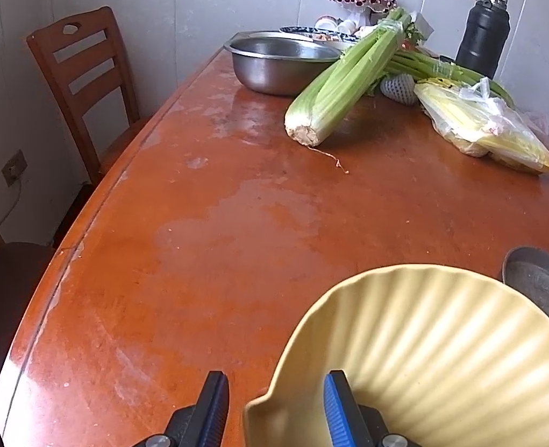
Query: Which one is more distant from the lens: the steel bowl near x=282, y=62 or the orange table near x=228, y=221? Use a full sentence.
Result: Of the steel bowl near x=282, y=62 and the orange table near x=228, y=221, the more remote from the camera is the steel bowl.
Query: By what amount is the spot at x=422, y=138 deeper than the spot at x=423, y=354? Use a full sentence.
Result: The range offset of the spot at x=422, y=138 beyond the spot at x=423, y=354 is 26 cm.
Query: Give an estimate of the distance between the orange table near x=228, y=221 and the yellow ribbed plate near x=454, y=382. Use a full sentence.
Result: Measured point to point, the orange table near x=228, y=221 and the yellow ribbed plate near x=454, y=382 are 18 cm apart.
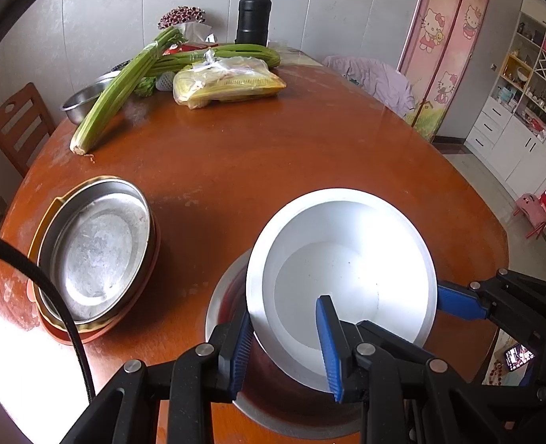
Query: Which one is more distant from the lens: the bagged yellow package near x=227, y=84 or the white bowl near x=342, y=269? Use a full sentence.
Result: Of the bagged yellow package near x=227, y=84 and the white bowl near x=342, y=269, the more remote from the camera is the bagged yellow package.
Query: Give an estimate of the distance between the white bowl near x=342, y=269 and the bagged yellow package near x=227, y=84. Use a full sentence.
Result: Measured point to point, the white bowl near x=342, y=269 and the bagged yellow package near x=227, y=84 are 40 cm apart.
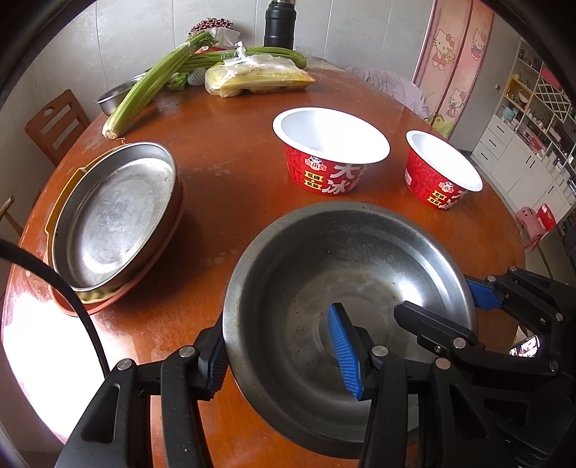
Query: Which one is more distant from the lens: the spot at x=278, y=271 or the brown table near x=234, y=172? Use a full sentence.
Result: Of the spot at x=278, y=271 and the brown table near x=234, y=172, the more remote from the camera is the brown table near x=234, y=172.
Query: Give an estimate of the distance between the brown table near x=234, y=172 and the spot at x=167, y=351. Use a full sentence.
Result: Measured point to point, the brown table near x=234, y=172 and the spot at x=167, y=351 are 18 cm apart.
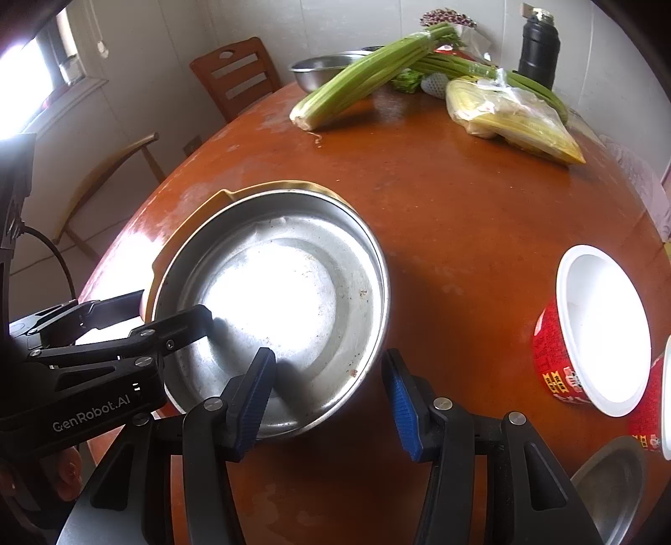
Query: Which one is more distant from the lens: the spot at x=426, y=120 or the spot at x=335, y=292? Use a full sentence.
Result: Of the spot at x=426, y=120 and the spot at x=335, y=292, the more remote from the camera is the spot at x=426, y=120.
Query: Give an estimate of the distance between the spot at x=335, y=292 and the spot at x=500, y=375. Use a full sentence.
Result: Measured point to point, the spot at x=335, y=292 and the spot at x=500, y=375 are 11 cm apart.
